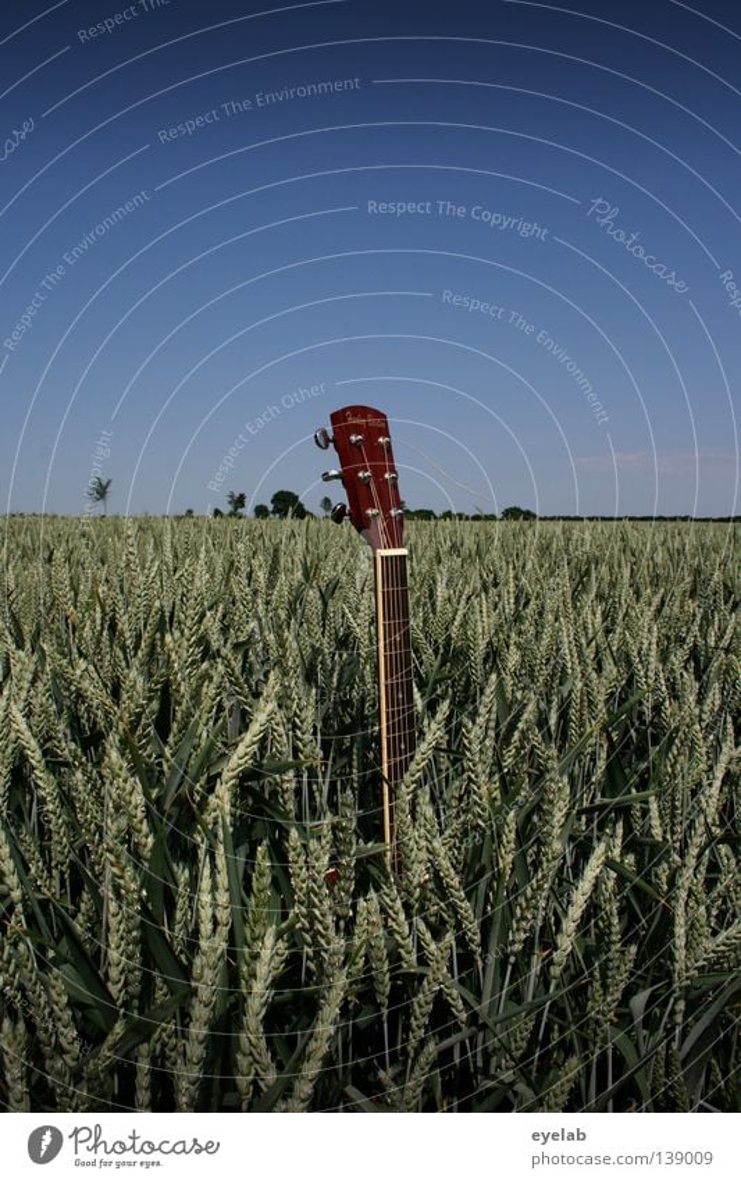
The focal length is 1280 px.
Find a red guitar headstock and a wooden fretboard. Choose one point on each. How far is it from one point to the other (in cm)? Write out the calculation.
Red guitar headstock: at (366, 475), depth ≈ 159.2 cm
Wooden fretboard: at (392, 680), depth ≈ 155.8 cm
Gap across the image ≈ 25.6 cm
Depth gap = 159.2 - 155.8 = 3.4 cm
Total distance = sqrt(gap across the image^2 + depth gap^2) = sqrt(25.6^2 + 3.4^2) = 25.8 cm
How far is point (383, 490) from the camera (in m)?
1.62
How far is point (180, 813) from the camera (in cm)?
146.2
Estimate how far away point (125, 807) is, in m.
1.12
